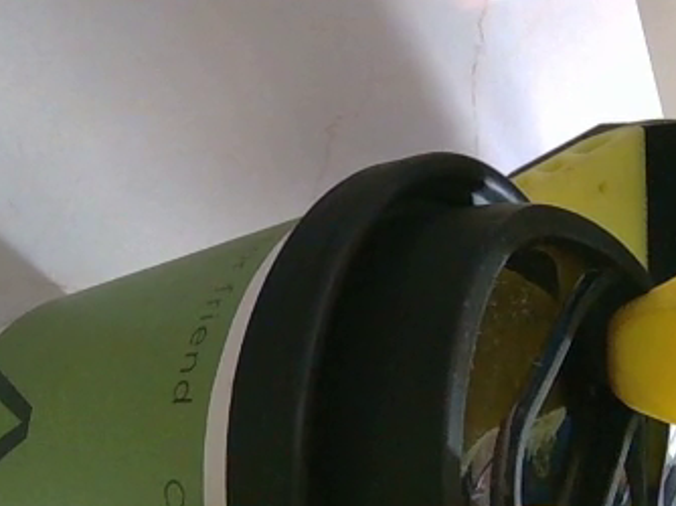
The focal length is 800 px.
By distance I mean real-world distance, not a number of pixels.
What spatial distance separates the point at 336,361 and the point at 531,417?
3.1 cm

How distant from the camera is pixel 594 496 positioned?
0.12 metres

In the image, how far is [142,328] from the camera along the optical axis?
0.12m

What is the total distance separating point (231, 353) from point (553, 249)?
1.88 inches

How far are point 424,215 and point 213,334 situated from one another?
0.102 feet

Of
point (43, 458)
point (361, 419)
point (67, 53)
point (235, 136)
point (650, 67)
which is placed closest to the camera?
point (361, 419)

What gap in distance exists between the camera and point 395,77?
0.31 metres

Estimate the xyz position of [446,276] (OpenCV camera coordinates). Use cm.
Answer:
(1.2, 0.3, 9.1)

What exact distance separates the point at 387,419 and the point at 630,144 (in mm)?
150

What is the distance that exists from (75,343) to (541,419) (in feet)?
0.24

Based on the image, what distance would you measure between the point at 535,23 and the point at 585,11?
0.276ft

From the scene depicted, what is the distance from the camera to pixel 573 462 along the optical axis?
12.2 centimetres

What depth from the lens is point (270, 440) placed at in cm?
8.5

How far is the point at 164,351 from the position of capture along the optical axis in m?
0.11

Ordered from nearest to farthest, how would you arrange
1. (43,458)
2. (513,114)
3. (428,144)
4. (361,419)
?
(361,419) → (43,458) → (428,144) → (513,114)

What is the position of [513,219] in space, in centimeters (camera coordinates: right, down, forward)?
(2.2, -0.4, 10.0)

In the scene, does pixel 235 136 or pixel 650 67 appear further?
pixel 650 67

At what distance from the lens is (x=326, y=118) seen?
27.4cm

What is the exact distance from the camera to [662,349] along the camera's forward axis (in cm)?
11.6

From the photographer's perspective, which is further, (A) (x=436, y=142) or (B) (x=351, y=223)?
(A) (x=436, y=142)

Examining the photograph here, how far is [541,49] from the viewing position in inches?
17.07

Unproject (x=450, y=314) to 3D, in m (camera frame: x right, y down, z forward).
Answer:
(0.012, 0.007, 0.088)

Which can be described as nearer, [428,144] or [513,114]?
[428,144]
